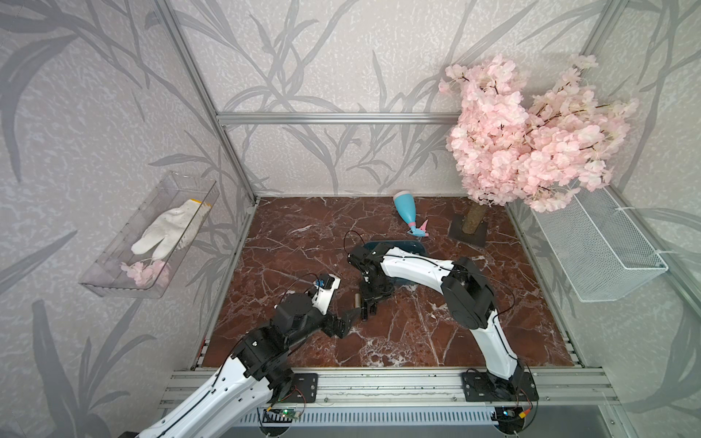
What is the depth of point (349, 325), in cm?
66.0
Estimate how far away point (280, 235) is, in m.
1.096
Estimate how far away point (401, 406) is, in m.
0.735
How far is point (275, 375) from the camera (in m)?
0.651
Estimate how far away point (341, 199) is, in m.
1.227
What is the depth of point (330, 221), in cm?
114.7
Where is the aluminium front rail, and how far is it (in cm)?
(403, 388), 76.2 cm
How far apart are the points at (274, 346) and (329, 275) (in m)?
0.194
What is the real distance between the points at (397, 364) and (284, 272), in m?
0.503
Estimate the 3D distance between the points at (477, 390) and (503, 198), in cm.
55.5
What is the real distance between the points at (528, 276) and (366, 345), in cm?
63.3
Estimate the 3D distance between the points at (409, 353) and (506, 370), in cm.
27.9
